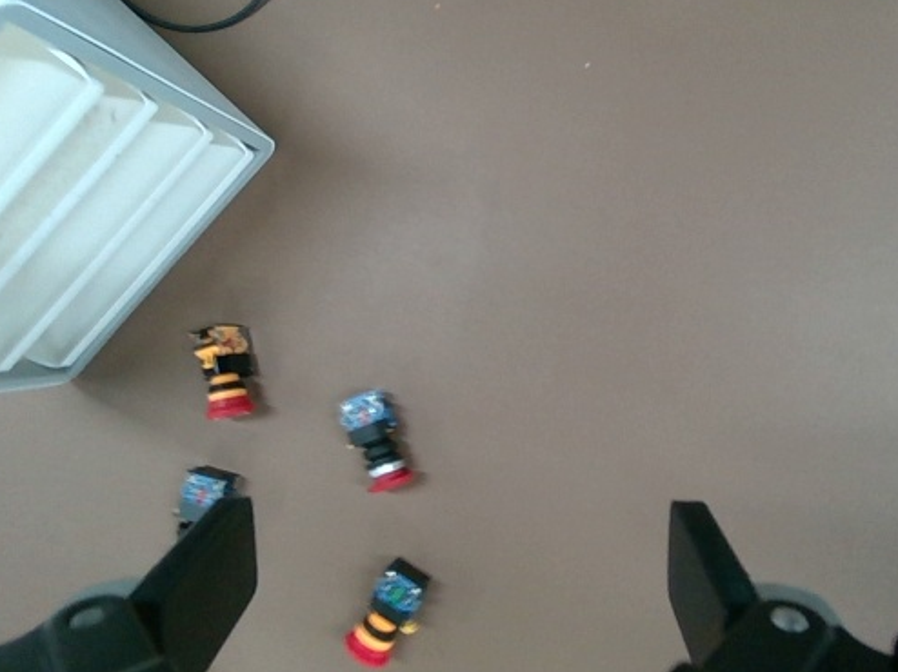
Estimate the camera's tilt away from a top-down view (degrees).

12

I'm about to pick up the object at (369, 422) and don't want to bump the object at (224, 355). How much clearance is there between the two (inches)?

3

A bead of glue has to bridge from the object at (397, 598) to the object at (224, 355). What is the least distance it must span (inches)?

7

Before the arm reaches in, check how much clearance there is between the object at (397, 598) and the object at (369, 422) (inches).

2

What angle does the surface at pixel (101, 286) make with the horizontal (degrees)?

89

